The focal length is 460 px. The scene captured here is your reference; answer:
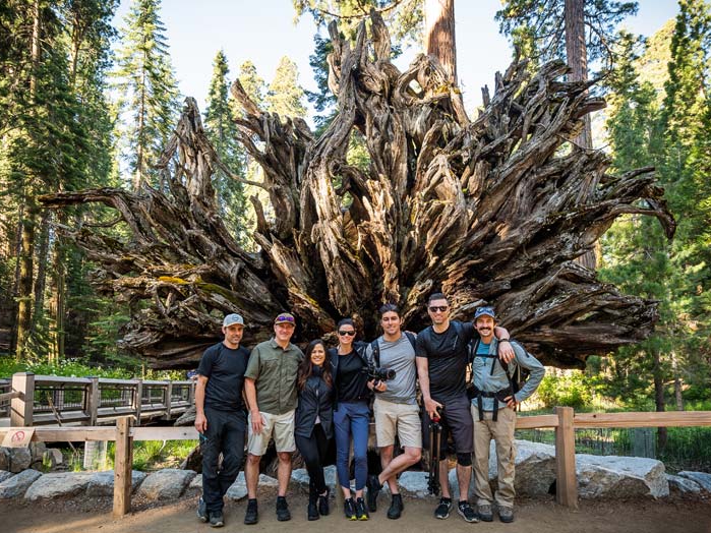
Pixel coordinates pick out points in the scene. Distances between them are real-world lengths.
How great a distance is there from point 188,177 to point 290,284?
130 inches

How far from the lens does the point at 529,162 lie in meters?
8.51

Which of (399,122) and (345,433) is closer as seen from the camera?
(345,433)

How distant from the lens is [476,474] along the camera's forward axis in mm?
4682

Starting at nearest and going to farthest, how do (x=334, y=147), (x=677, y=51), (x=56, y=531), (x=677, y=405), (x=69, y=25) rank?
(x=56, y=531) < (x=334, y=147) < (x=677, y=405) < (x=677, y=51) < (x=69, y=25)

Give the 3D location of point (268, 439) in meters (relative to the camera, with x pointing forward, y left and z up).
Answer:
(4.74, 0.90, -1.78)

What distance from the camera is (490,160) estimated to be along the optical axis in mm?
9121

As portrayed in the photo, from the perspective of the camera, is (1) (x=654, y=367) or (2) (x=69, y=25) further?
(2) (x=69, y=25)

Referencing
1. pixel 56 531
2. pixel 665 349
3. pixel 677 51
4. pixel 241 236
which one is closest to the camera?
pixel 56 531

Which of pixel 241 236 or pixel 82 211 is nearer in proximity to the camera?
pixel 82 211

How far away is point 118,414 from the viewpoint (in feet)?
39.3

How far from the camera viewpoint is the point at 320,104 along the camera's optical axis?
967 inches

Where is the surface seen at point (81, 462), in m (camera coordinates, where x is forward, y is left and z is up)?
(9.85, 5.81, -4.16)

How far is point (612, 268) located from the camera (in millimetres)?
14620

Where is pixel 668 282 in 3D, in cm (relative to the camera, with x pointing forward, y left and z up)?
(1434, -975, -49)

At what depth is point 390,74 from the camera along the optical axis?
31.7 feet

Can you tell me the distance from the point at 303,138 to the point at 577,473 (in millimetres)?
7440

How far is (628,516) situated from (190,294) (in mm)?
6404

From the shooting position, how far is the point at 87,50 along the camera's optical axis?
27883 mm

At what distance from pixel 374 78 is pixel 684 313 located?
15710mm

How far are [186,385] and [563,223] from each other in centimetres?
1584

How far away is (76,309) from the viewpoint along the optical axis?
98.4 feet

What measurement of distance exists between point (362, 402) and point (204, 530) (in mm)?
1980
